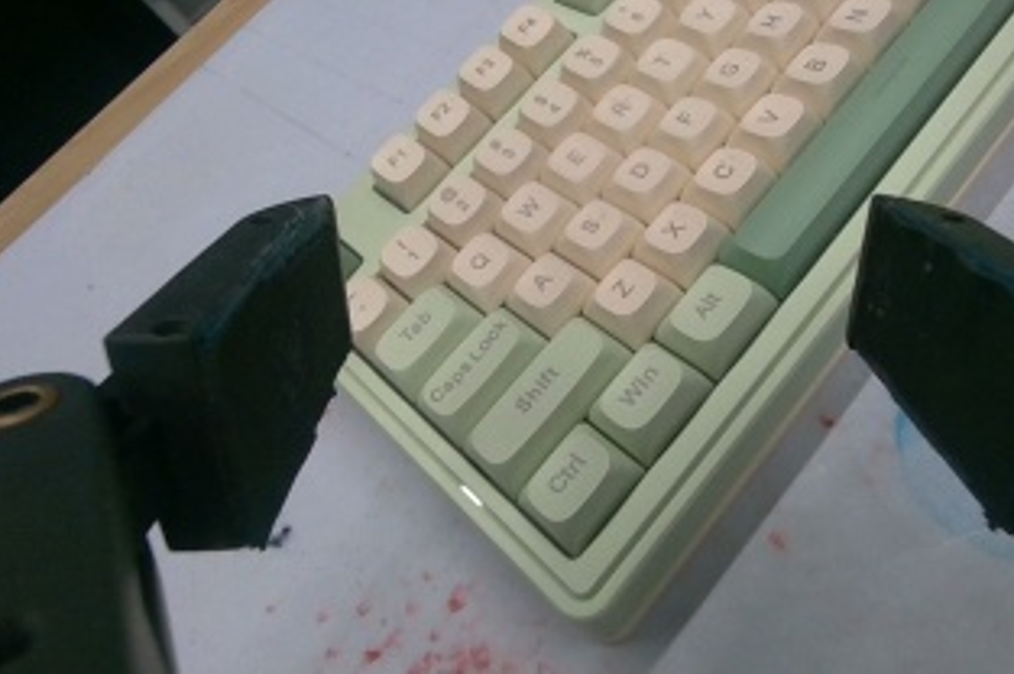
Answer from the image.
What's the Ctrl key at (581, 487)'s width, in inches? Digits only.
0.9
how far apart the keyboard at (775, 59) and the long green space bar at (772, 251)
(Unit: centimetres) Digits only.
6.2
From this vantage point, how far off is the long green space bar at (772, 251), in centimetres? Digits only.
15.2
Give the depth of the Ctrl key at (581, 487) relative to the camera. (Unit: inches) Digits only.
5.5
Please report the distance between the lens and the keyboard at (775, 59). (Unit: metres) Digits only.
0.184
